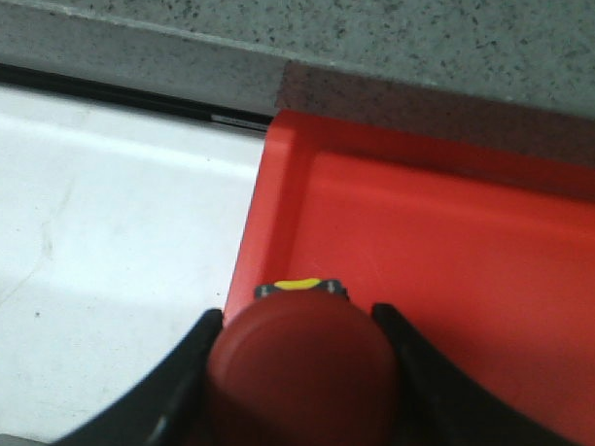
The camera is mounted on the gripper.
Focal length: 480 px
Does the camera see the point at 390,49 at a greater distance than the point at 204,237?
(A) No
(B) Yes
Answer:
A
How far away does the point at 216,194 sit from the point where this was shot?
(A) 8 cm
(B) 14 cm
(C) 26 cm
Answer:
C
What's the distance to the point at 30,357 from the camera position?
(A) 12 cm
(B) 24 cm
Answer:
B
